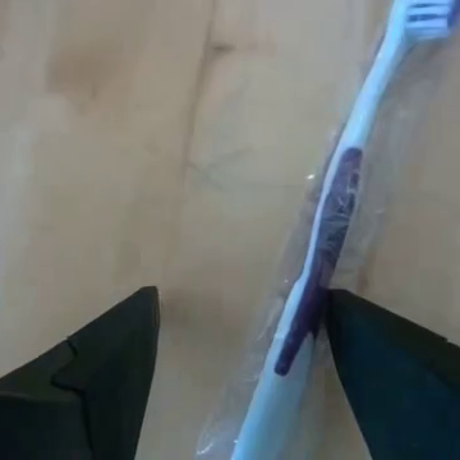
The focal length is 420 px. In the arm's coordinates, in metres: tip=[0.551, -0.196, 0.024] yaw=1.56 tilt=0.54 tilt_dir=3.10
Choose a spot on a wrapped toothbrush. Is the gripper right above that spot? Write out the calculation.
Wrapped toothbrush: pixel (330, 230)
Spot straight below the gripper: (243, 305)
Gap right in the image ~ 0.020 m
Gap up in the image ~ 0.018 m
Image right, in the arm's axes = (cos(yaw), sin(yaw)) = (cos(1.56), sin(1.56)) = (0.011, 1.000)
Image up, in the arm's axes = (-sin(yaw), cos(yaw)) = (-1.000, 0.011)
Move = gap right * image right + gap up * image up = 0.020 * (0.011, 1.000) + 0.018 * (-1.000, 0.011) = (-0.018, 0.020) m
Target = tip + move = (0.551, -0.196) + (-0.018, 0.020) = (0.533, -0.176) m
Distance to move = sqrt((-0.018)**2 + 0.020**2) = 0.027 m
Lined up (within 0.02 m)? 0.027 >= 0.02, so no
